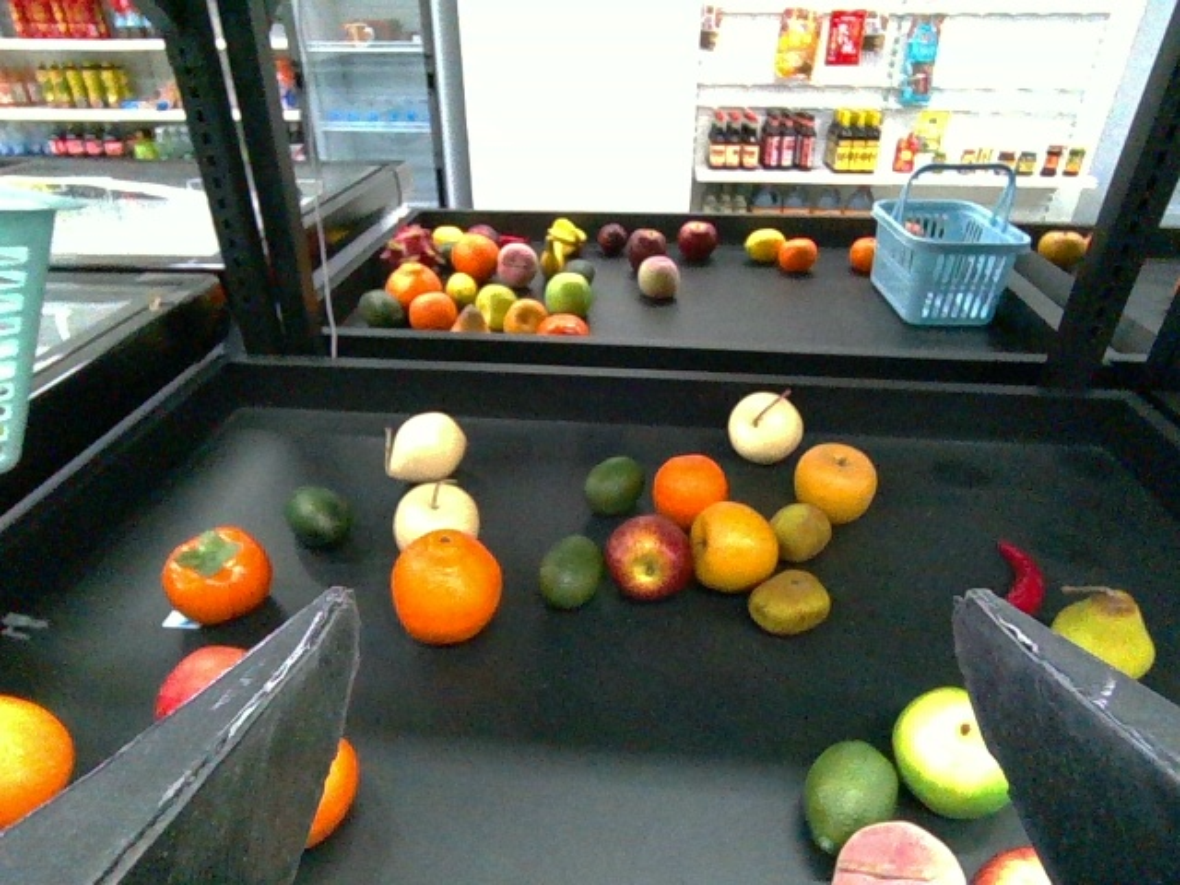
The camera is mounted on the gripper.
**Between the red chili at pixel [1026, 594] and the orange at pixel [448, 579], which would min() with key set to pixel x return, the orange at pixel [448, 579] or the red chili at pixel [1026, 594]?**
the orange

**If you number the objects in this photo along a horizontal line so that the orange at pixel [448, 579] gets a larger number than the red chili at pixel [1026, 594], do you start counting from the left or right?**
right

